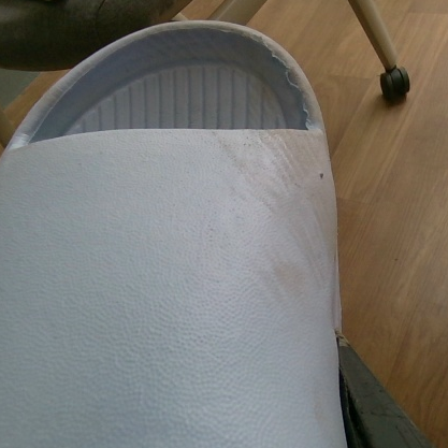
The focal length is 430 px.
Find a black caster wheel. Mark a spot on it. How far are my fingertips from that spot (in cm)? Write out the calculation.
Where the fingertips would meet: at (307, 345), depth ≈ 10.2 cm
Black caster wheel: at (393, 80), depth ≈ 73.7 cm
Ahead = object depth − fingertip depth = 73.7 − 10.2 = 63.5 cm
Right of the fingertips ≈ 20.4 cm
Down from the fingertips ≈ -32.3 cm
Total distance = √(ahead² + right² + down²) = √(63.5² + 20.4² + (-32.3)²) = 74.1 cm
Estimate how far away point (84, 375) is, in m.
0.06
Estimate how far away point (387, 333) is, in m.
0.57
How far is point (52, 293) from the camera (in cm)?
6.4
